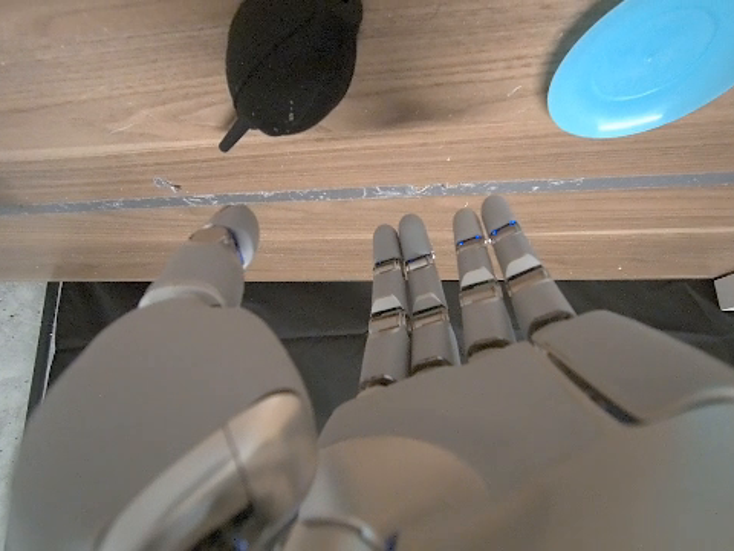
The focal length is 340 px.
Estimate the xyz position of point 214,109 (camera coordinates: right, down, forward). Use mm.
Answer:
(-98, -98, 227)

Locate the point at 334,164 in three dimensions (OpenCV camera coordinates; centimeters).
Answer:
(-2.5, -8.1, 27.4)

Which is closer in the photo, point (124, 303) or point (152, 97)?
point (152, 97)

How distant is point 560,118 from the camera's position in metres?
0.20

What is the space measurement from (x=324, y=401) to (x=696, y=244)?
522mm

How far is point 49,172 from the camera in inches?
12.13

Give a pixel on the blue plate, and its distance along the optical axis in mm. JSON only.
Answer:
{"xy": [662, 57], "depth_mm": 171}

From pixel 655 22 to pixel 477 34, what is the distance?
0.262 feet

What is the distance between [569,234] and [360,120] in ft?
0.90

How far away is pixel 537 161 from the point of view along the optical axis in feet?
0.84

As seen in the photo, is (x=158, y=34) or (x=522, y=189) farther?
(x=522, y=189)

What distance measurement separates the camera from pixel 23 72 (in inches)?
8.25

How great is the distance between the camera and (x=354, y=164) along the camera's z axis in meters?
0.27

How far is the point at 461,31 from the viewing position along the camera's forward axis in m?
0.17

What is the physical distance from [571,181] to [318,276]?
0.38m

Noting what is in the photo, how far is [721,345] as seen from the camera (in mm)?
451

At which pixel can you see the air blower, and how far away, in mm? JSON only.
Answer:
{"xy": [292, 61], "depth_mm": 140}

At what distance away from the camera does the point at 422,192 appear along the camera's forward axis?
0.30m

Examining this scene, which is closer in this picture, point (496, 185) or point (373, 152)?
point (373, 152)
